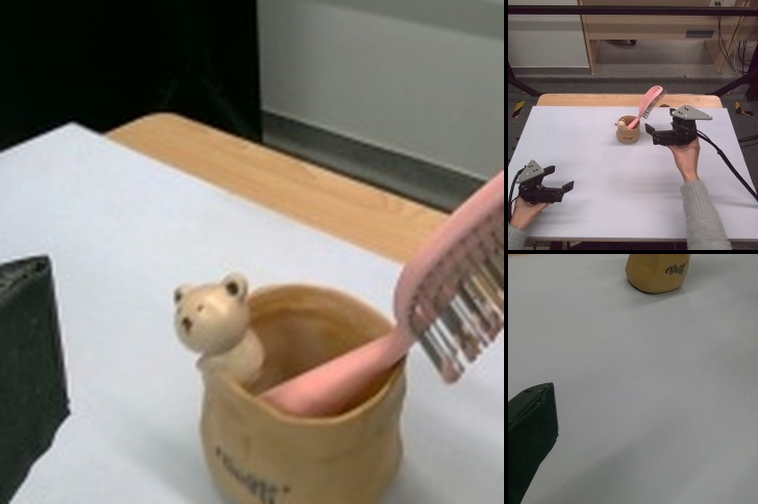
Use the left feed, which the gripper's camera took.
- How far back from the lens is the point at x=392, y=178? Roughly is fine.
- 1.66 m.
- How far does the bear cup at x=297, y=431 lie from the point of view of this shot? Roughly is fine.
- 0.22 m.
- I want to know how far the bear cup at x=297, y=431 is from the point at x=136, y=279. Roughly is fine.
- 0.22 m.
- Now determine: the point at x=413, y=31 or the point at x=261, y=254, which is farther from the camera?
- The point at x=413, y=31.
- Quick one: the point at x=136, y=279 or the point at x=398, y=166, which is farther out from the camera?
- The point at x=398, y=166.
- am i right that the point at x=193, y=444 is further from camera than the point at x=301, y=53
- No.
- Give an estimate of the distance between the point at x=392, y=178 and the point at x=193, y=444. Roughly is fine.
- 1.42 m.
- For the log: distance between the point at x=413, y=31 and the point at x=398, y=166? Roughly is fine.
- 0.34 m.
